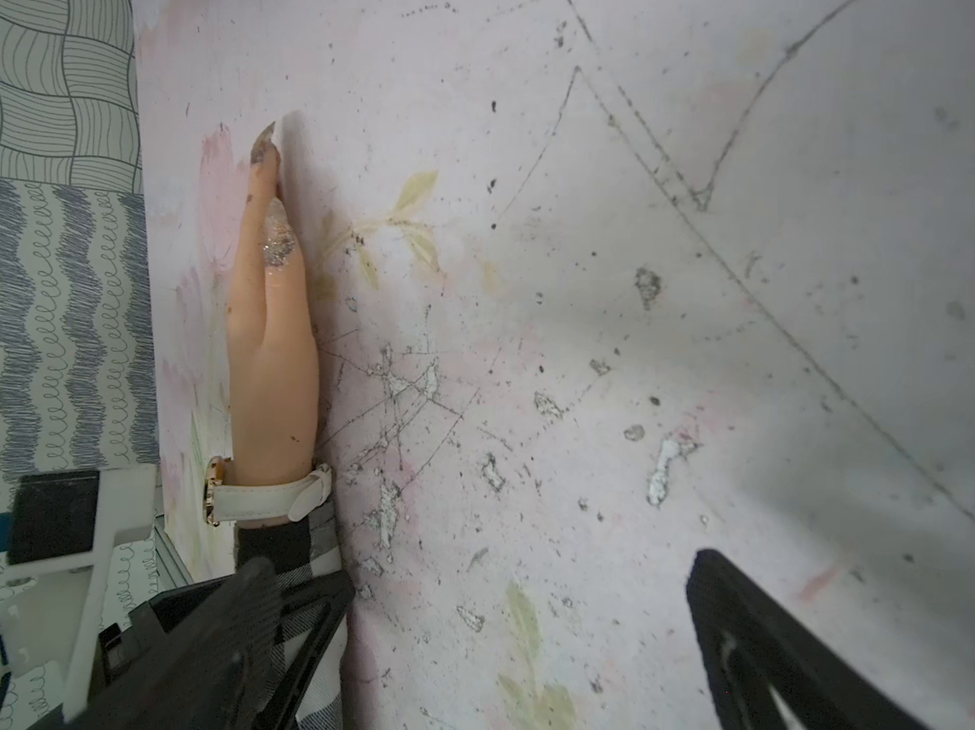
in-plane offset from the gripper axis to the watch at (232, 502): Left 12.9 cm / down 9.0 cm.
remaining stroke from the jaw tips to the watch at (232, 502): 10.4 cm.
